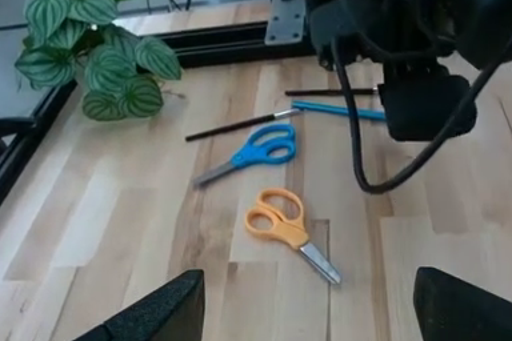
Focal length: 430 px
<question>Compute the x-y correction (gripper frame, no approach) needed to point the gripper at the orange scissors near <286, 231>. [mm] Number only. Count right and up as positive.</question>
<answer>2, -91</answer>
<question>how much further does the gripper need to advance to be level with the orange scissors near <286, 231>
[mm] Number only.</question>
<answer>254</answer>
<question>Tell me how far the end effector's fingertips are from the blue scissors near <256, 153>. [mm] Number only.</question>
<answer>351</answer>
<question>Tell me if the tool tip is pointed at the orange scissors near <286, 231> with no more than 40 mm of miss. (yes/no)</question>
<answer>no</answer>
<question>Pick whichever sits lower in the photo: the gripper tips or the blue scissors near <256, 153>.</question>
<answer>the gripper tips</answer>
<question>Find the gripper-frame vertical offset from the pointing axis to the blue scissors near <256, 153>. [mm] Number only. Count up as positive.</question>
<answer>-43</answer>
